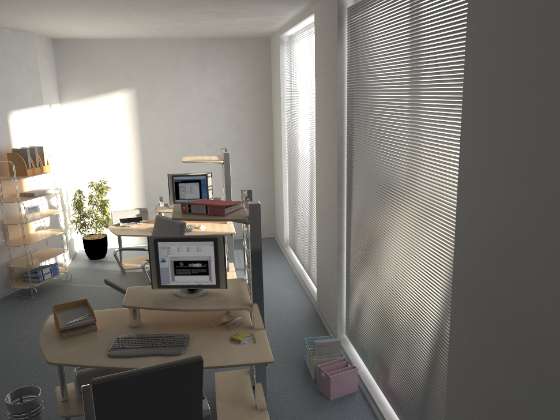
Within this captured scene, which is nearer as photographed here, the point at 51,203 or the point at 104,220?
the point at 51,203

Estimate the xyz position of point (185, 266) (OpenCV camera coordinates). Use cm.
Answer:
(-64, 38, 343)

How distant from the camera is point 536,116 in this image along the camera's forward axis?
175 cm

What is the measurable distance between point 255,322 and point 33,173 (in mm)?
3803

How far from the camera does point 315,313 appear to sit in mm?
5248

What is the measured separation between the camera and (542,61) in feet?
5.57

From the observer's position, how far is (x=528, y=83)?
1.77 metres

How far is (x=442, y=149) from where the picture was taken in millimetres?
2579

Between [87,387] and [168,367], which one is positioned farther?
[87,387]

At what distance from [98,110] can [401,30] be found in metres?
5.41

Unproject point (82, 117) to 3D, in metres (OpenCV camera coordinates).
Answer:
(-2.79, -1.30, 7.25)

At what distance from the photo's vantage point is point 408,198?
3.03 m

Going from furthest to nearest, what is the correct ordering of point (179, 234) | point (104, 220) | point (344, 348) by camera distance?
1. point (104, 220)
2. point (179, 234)
3. point (344, 348)

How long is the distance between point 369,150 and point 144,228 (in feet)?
10.4

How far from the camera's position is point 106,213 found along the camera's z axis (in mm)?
7163

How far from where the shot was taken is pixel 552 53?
5.41 ft

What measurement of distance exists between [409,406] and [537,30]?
7.73 feet

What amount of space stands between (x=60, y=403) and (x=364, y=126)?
281 centimetres

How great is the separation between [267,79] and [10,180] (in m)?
3.76

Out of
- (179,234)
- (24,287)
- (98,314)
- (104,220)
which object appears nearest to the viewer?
(98,314)

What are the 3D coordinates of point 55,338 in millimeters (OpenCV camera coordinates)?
(-1435, 818, 3259)

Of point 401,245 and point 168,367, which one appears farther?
point 401,245

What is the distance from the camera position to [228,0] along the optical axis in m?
4.34
